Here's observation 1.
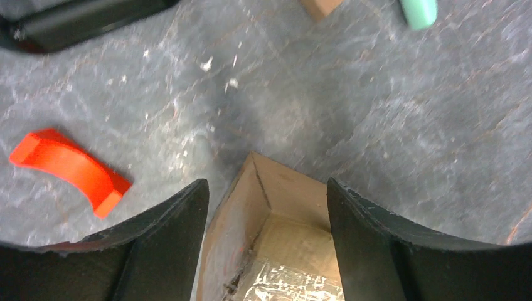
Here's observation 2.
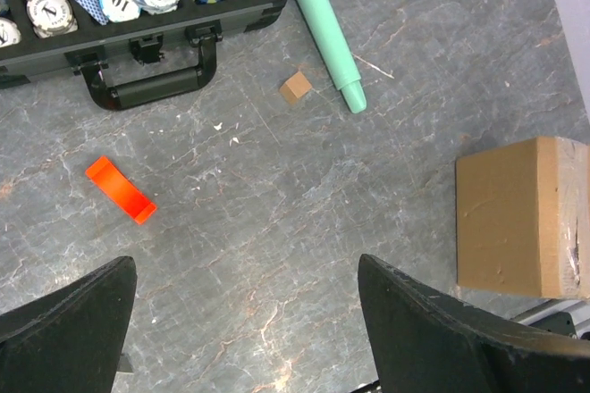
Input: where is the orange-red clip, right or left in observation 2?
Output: Left
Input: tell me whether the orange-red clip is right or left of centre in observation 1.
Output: Left
